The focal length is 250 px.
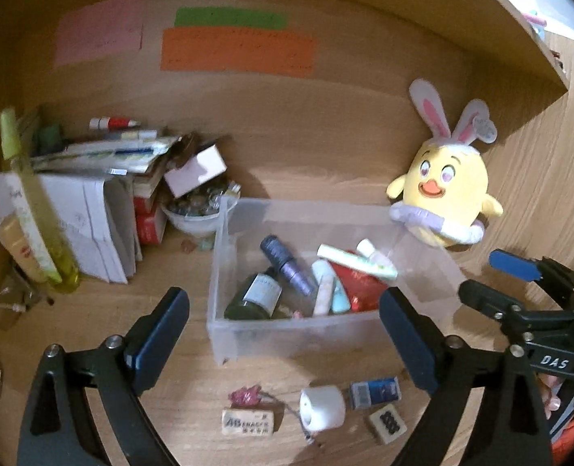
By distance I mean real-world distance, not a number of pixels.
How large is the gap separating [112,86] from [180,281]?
27.9 cm

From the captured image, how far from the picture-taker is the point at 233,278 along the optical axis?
27.4 centimetres

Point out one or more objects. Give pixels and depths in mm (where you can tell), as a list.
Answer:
- pink trinket [246,395]: 175 mm
- eraser [249,421]: 150 mm
- blue box [374,392]: 185 mm
- bowl [193,212]: 279 mm
- green bottle [28,202]
- clear plastic bin [219,283]

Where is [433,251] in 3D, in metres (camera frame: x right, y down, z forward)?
(0.183, 0.025, 0.272)

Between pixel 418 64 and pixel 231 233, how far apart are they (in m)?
0.393

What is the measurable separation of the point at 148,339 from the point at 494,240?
1.585 ft

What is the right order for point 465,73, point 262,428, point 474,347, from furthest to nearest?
1. point 465,73
2. point 474,347
3. point 262,428

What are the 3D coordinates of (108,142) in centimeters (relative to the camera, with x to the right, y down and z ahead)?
(-19.5, -9.6, 20.8)

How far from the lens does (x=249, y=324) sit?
6.28 inches

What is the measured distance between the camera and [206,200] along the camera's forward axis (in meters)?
0.291

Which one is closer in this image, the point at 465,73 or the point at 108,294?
the point at 108,294

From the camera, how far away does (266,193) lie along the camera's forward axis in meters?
0.397

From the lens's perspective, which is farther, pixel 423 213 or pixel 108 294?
pixel 423 213

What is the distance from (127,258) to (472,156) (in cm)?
49.5

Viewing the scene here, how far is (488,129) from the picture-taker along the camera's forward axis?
291 mm

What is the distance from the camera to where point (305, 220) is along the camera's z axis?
0.304m

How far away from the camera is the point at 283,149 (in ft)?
1.172

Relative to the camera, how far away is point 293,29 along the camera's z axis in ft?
0.806
